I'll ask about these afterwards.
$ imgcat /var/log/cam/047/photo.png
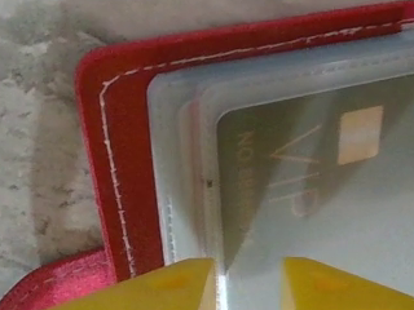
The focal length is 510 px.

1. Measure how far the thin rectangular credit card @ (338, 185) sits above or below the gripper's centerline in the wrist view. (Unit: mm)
Up 14 millimeters
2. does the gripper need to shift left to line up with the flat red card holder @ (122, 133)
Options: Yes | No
Yes
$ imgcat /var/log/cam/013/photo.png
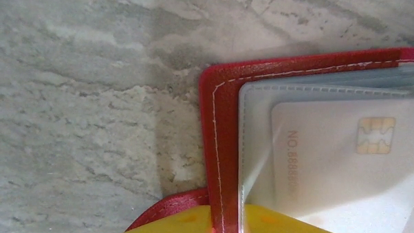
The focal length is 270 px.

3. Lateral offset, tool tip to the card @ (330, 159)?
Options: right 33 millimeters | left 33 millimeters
right 33 millimeters
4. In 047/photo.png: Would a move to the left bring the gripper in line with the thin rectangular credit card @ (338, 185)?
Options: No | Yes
No
